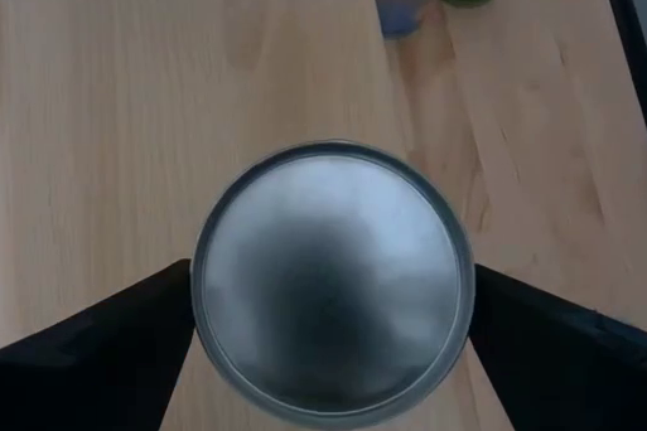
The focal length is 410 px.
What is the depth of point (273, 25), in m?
0.210
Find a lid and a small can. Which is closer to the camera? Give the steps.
Lid: pixel (332, 266), depth: about 9.8 cm
Small can: pixel (396, 6), depth: about 32.6 cm
Compare the depths: 9.8 < 32.6
Closer: lid
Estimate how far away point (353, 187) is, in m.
0.100
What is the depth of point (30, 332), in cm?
19.1
